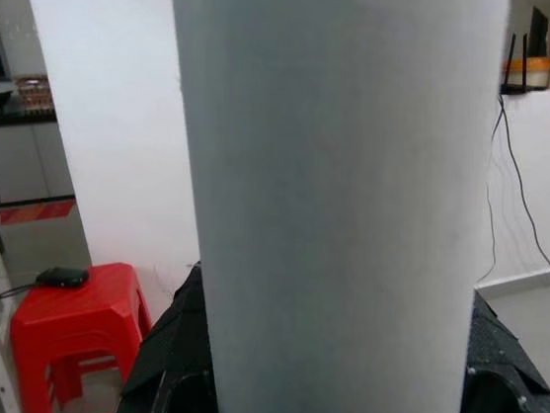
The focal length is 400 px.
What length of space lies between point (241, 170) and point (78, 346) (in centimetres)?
102.1

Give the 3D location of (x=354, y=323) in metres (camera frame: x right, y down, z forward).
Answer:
(0.012, 0.017, 0.058)

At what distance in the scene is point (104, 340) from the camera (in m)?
0.918

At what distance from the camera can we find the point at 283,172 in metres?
0.053

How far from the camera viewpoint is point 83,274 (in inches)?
39.93

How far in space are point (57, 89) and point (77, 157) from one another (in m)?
0.167

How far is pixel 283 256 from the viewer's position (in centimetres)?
5.6

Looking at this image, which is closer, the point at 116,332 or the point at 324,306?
the point at 324,306

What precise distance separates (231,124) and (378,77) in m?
0.020

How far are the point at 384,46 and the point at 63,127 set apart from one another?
1.079 meters

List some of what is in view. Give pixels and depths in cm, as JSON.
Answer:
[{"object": "red plastic stool", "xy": [70, 357], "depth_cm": 98.8}]

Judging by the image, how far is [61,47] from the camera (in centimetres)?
91.6

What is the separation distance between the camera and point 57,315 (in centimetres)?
88.9

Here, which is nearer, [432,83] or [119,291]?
[432,83]

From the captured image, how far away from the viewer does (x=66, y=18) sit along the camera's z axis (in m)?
0.900

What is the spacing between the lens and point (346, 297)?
0.186ft

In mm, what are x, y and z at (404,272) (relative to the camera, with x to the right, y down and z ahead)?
(18, 9, 56)
